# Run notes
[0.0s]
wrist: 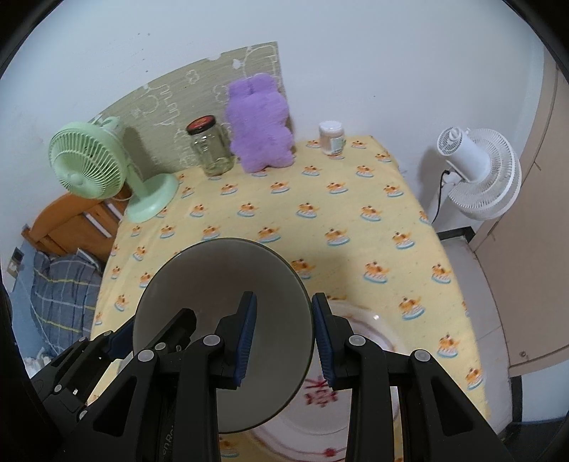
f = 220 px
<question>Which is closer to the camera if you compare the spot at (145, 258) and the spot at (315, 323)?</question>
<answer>the spot at (315, 323)</answer>
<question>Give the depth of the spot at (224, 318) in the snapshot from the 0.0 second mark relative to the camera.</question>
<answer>0.094 meters</answer>
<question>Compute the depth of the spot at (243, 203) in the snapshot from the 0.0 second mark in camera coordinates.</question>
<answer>0.433 meters</answer>
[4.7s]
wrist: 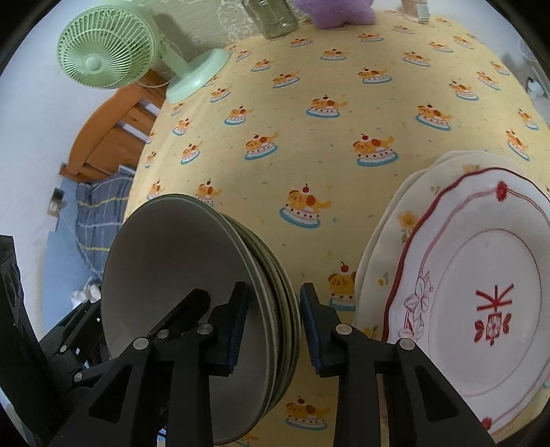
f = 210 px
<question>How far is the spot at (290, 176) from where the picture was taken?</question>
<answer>0.186 meters</answer>
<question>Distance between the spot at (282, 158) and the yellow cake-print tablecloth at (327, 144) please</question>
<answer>0.045 meters</answer>
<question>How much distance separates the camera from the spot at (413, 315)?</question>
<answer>0.084 meters</answer>
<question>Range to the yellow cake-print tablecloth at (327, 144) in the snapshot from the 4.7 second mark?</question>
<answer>0.178 meters</answer>
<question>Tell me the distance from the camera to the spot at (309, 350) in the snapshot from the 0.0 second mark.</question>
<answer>0.099 meters</answer>
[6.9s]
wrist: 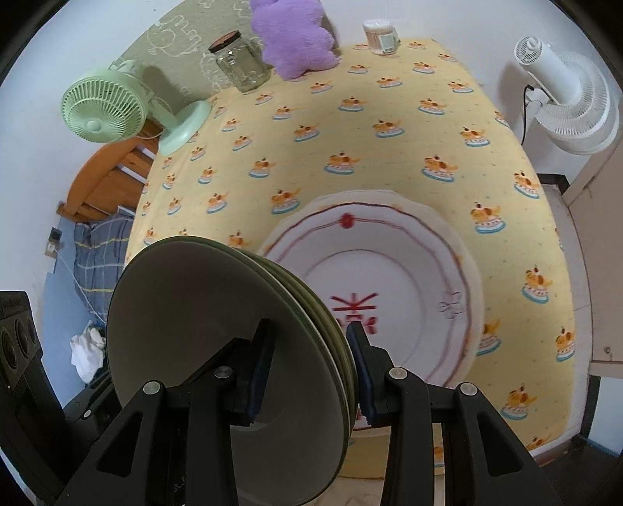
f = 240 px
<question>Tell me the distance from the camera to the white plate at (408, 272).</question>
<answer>0.184 meters</answer>
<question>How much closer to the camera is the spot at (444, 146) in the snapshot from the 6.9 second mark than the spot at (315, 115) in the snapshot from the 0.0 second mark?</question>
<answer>0.255 meters</answer>
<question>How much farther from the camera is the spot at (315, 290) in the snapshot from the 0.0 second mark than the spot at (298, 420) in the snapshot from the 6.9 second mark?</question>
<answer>0.205 meters</answer>
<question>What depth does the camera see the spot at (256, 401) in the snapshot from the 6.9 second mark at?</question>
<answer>0.070 meters</answer>
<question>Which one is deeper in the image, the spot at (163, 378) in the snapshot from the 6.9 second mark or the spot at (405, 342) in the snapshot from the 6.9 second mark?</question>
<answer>the spot at (405, 342) in the snapshot from the 6.9 second mark</answer>
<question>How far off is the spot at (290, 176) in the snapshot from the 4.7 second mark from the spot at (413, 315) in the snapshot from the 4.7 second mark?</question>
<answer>0.149 meters</answer>
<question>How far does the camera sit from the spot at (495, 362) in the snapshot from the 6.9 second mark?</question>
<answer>0.157 meters</answer>
